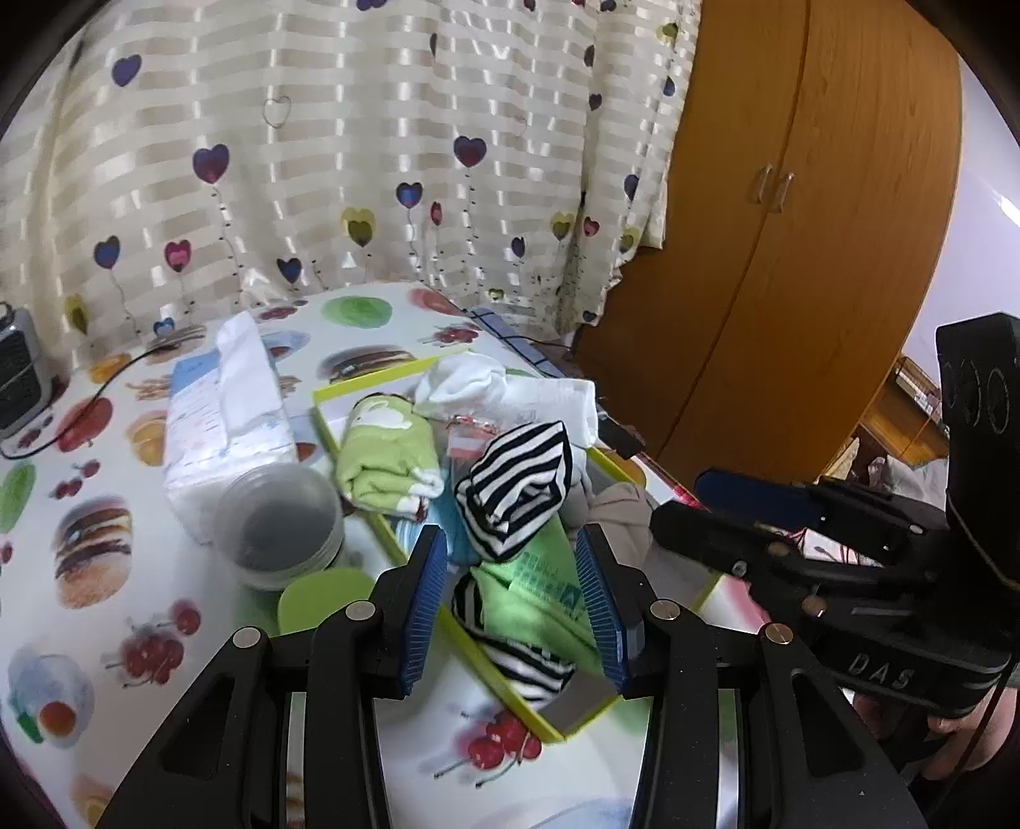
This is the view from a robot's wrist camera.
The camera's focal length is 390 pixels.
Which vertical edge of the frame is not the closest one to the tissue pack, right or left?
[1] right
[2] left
[1]

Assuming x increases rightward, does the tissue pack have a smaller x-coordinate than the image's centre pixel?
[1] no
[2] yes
[2]

